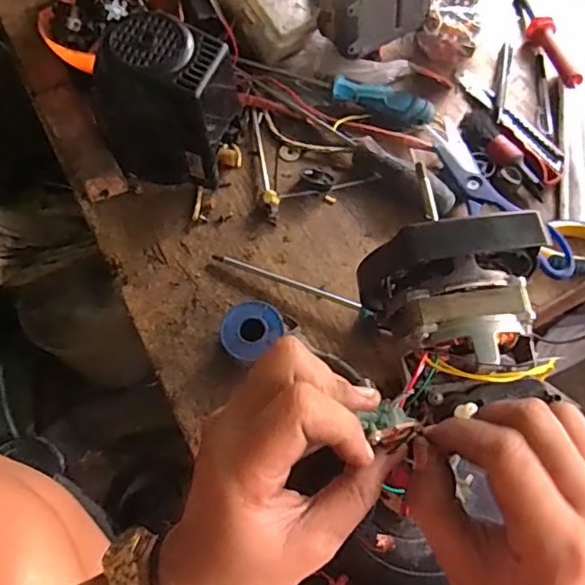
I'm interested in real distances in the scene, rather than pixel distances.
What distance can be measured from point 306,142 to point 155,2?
24.2 centimetres

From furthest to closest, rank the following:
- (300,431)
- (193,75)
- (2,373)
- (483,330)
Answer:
(2,373)
(193,75)
(483,330)
(300,431)

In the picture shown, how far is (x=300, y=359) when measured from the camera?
22.8 centimetres

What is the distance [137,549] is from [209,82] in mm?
364

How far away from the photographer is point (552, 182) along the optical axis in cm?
57.3

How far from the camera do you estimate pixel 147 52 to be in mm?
477

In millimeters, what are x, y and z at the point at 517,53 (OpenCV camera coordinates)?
(266, -282, 660)

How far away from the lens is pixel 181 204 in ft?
1.89

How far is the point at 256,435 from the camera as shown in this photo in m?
0.22

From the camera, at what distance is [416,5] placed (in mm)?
600

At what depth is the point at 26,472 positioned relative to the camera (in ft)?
1.42

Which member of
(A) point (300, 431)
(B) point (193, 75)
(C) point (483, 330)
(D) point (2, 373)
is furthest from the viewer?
(D) point (2, 373)

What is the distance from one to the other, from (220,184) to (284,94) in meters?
0.13

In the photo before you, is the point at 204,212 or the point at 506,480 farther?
the point at 204,212

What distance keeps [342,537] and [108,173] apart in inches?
17.12

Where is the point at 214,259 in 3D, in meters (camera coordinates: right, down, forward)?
(-0.074, -0.031, 0.548)

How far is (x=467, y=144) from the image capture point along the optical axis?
59.0 cm

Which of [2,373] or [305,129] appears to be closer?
[305,129]

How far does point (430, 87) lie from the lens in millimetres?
640

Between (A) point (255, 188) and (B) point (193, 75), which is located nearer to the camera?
(B) point (193, 75)

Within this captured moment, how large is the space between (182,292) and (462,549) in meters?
0.36

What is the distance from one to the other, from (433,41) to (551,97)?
0.15 meters

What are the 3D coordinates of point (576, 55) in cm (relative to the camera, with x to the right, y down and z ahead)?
(32.4, -27.1, 63.6)
